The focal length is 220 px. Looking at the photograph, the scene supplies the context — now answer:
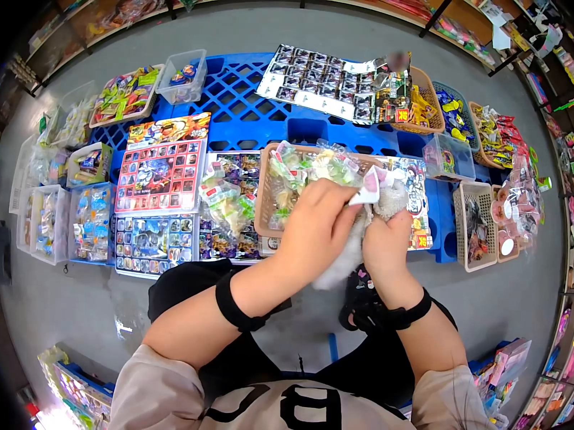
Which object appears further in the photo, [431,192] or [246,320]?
[431,192]

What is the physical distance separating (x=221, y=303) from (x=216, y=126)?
620mm

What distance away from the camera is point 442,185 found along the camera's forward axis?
26.68 inches

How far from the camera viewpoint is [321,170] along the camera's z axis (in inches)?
21.66

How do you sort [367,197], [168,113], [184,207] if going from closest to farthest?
1. [367,197]
2. [184,207]
3. [168,113]

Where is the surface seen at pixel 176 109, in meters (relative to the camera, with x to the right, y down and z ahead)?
(-0.406, -0.385, 0.665)

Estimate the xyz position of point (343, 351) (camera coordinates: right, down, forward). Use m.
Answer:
(0.193, 0.487, 0.657)

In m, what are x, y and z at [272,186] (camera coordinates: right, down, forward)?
(-0.042, -0.081, 0.623)

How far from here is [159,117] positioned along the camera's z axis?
658 mm

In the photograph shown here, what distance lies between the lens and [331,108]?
70.0cm

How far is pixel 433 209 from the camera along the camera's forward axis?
26.35 inches

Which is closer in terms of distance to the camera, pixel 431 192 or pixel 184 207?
pixel 184 207

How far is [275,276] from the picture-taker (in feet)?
0.76

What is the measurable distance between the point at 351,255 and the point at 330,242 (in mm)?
51

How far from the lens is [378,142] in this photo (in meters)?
0.69

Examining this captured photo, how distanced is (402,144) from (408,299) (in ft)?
2.49

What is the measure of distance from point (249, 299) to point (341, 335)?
0.64 metres

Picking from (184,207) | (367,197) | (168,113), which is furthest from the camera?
(168,113)

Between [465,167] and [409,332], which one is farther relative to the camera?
[465,167]

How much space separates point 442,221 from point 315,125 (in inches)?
22.93

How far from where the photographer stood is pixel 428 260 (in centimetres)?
75.9

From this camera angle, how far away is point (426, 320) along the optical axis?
0.22 m

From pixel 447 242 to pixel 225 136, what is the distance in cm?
89.9
